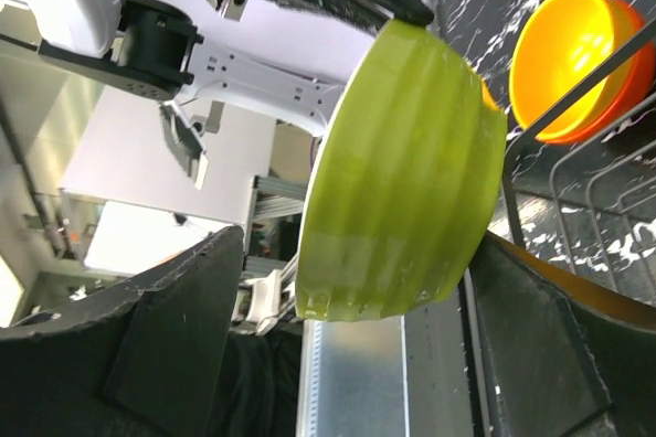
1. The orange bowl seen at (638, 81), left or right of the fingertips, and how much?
Roughly 8 in to the right.
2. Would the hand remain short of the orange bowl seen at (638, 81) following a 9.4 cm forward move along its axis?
yes
